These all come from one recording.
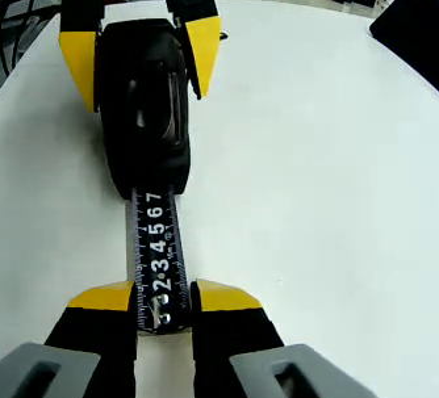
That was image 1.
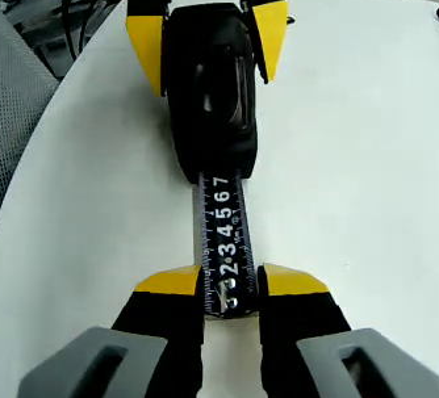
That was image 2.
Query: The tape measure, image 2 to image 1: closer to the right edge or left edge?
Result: left edge
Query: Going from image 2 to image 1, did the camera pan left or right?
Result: right
